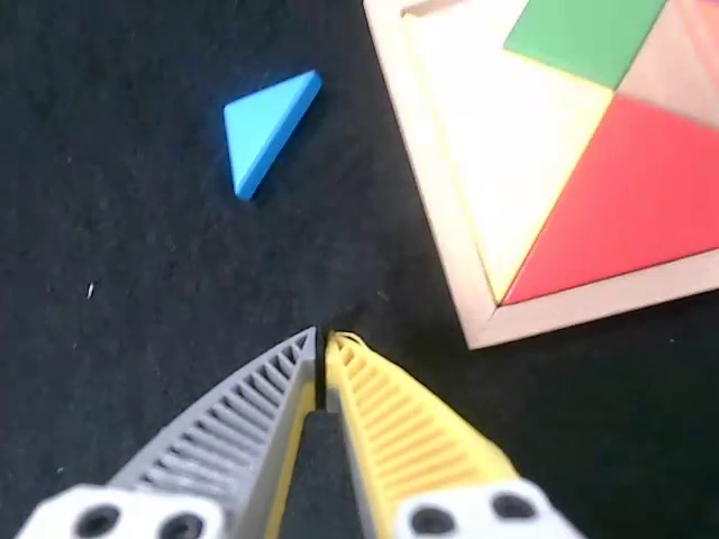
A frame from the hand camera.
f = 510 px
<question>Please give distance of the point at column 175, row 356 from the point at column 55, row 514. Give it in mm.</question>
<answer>approx. 103 millimetres</answer>
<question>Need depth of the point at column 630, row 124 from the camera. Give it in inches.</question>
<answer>approx. 5.7 inches</answer>
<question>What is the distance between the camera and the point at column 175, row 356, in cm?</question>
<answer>approx. 17.1 centimetres</answer>
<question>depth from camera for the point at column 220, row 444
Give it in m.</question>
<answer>approx. 0.088 metres</answer>
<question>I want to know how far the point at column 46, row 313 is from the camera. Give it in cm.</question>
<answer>approx. 18.6 centimetres</answer>
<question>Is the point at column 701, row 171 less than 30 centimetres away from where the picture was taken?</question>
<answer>yes</answer>
